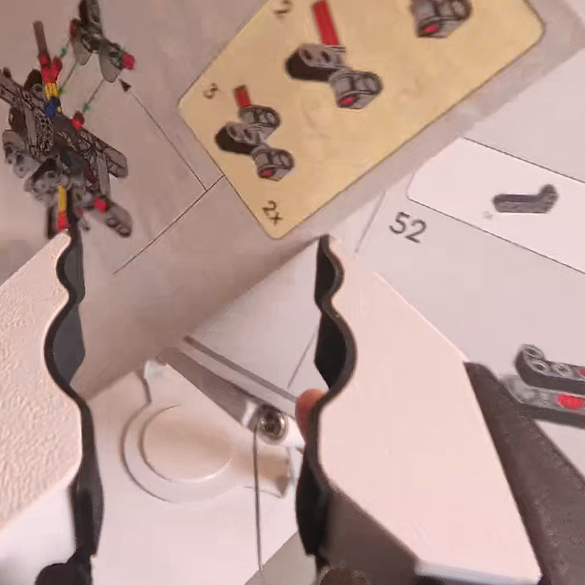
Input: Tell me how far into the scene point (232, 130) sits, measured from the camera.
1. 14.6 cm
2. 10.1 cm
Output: 1.
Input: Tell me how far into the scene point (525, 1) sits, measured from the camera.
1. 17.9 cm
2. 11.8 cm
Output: 2.
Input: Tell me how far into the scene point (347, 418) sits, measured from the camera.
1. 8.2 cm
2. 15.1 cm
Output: 1.
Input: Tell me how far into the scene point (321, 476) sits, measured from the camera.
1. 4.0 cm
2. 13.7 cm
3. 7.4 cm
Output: 3.
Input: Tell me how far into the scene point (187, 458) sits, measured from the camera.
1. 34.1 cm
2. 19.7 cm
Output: 1.
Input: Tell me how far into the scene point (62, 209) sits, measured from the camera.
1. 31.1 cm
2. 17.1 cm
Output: 2.
